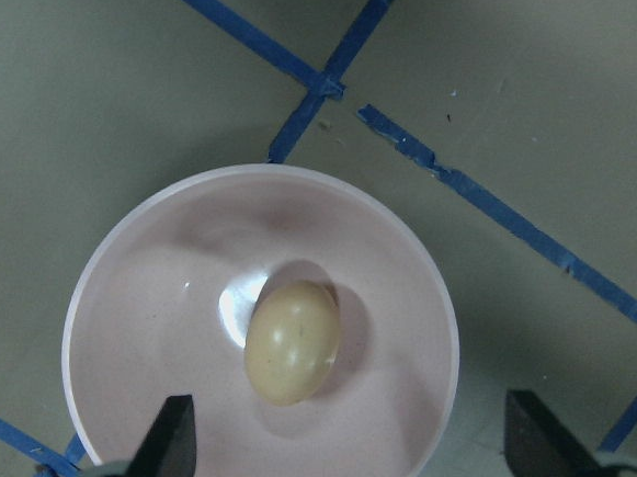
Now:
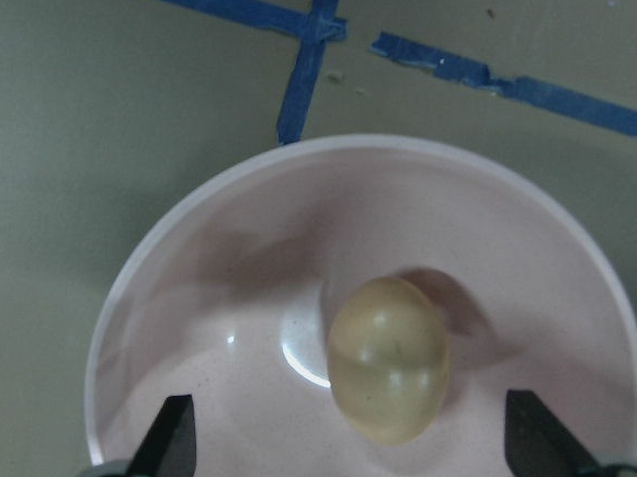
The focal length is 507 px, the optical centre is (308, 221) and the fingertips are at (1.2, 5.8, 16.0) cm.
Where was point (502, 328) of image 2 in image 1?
[380, 347]
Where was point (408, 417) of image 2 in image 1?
[292, 385]
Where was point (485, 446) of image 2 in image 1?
[342, 429]
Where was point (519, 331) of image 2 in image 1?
[390, 351]
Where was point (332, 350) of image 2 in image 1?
[255, 318]
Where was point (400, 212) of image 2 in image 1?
[338, 237]
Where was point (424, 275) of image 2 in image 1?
[341, 290]
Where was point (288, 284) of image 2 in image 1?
[241, 262]
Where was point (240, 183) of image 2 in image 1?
[231, 178]
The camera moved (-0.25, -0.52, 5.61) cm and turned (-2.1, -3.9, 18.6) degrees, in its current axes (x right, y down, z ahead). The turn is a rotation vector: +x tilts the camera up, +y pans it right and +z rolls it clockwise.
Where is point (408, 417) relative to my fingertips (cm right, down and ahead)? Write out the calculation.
Same point in image 1: (292, 385)
Lens distortion: small
With the camera's turn undone = (292, 385) rotated by (2.1, 3.9, -18.6) degrees = (376, 357)
Disparity in y = 357 − 417 = -60 px
Pixels from centre = 357 − 221 = 136 px
Depth = (focal length × move down − pixels from centre × move ahead) ÷ disparity = (507 × (-0.52) − 136 × 5.61) ÷ (-60) = (-263.64 − 762.96) ÷ (-60) = -1026.6 ÷ (-60) = 17.1 cm
Right of the camera = (x − centre x) × depth ÷ focal length = (408 − 308) × 17.1 ÷ 507 = 3.4 cm
Down from the camera = (y − centre y) × depth ÷ focal length = (417 − 221) × 17.1 ÷ 507 = 6.6 cm
Offset = (right, down, depth) − fingertips = (3.4, 6.6, 17.1) − (1.2, 5.8, 16.0) = (2.2, 0.8, 1.1) cm
Between the fingers? maybe
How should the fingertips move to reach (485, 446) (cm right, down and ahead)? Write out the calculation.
Same point in image 1: (342, 429)
Lens distortion: small
With the camera's turn undone = (342, 429) rotated by (2.1, 3.9, -18.6) degrees = (437, 383)
Disparity in y = 383 − 446 = -63 px
Pixels from centre = 383 − 221 = 162 px
Depth = (focal length × move down − pixels from centre × move ahead) ÷ disparity = (507 × (-0.52) − 162 × 5.61) ÷ (-63) = (-263.64 − 908.82) ÷ (-63) = -1172.46 ÷ (-63) = 18.6 cm
Right of the camera = (x − centre x) × depth ÷ focal length = (485 − 308) × 18.6 ÷ 507 = 6.5 cm
Down from the camera = (y − centre y) × depth ÷ focal length = (446 − 221) × 18.6 ÷ 507 = 8.3 cm
Offset = (right, down, depth) − fingertips = (6.5, 8.3, 18.6) − (1.2, 5.8, 16.0) = (5.3, 2.5, 2.6) cm
Between the fingers? no
